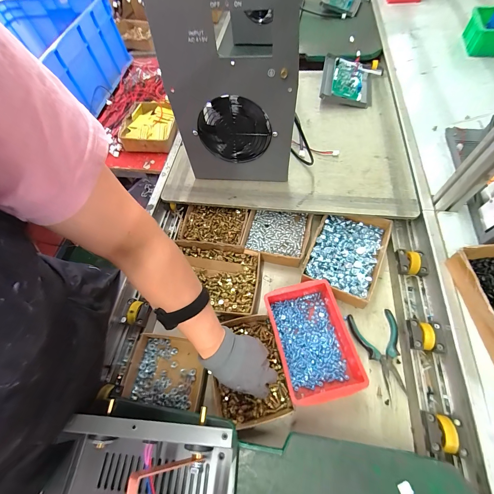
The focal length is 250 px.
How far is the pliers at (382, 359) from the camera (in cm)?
46.9
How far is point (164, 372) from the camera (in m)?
0.465
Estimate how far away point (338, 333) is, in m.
0.442
